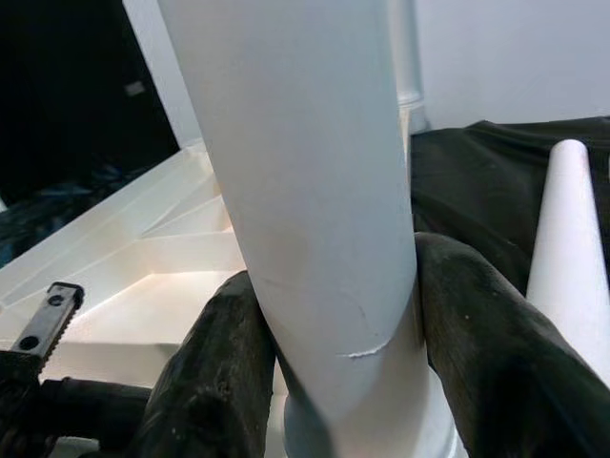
[request] Let me know the depth of the surface at (25, 407). Use mm. Roughly is fine. Number only.
[reply] 142
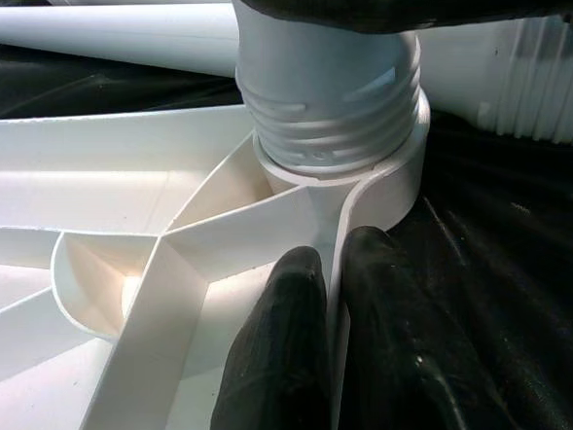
[request] Let me know the depth of the surface at (454, 285). Use mm. Roughly is fine. Number only.
[reply] 106
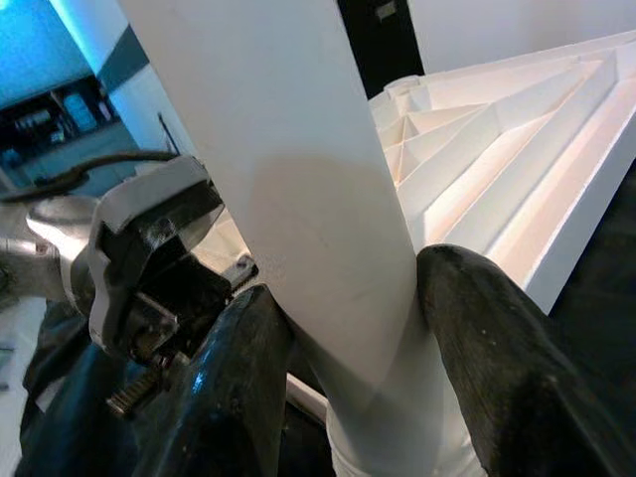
[request] Let me know the depth of the surface at (297, 164). Use mm. Roughly is fine. Number only.
[reply] 71
